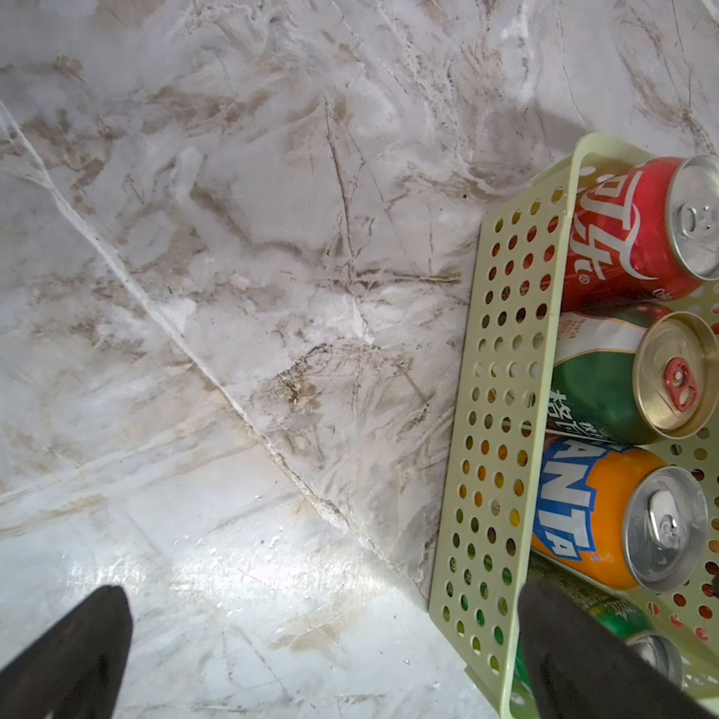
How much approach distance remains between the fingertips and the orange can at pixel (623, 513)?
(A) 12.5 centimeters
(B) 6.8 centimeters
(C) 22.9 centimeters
B
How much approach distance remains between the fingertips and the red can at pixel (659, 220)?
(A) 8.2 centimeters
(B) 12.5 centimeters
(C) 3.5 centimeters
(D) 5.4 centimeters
B
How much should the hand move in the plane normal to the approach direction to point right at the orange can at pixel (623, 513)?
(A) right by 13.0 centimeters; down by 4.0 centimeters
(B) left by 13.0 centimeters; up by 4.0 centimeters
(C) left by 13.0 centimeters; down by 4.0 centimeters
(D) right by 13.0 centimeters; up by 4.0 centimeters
A
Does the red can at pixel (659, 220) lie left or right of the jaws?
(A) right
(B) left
A
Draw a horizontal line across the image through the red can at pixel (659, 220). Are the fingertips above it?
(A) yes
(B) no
B
